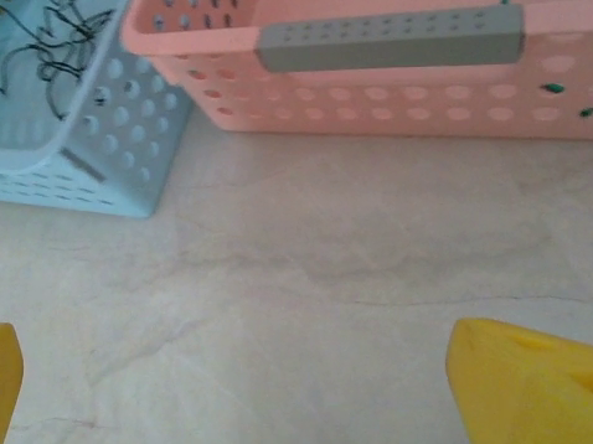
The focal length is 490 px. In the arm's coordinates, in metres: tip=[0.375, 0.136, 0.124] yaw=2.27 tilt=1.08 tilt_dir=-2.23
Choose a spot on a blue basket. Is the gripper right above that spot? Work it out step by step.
Blue basket: pixel (132, 149)
Where the gripper would land: (343, 411)
Gap right in the image ≈ -0.077 m
Gap up in the image ≈ 0.110 m
Image right, in the arm's axes = (cos(yaw), sin(yaw)) = (cos(2.27), sin(2.27)) = (-0.644, 0.765)
Image up, in the arm's axes = (-sin(yaw), cos(yaw)) = (-0.765, -0.644)
Move = gap right × image right + gap up × image up = -0.077 × (-0.644, 0.765) + 0.110 × (-0.765, -0.644) = (-0.035, -0.130) m
Target = tip + move = (0.375, 0.136) + (-0.035, -0.130) = (0.340, 0.006) m
Length of the move = √((-0.035)² + (-0.130)²) = 0.135 m
Lined up (within 0.02 m)? 0.135 ≥ 0.02, so no
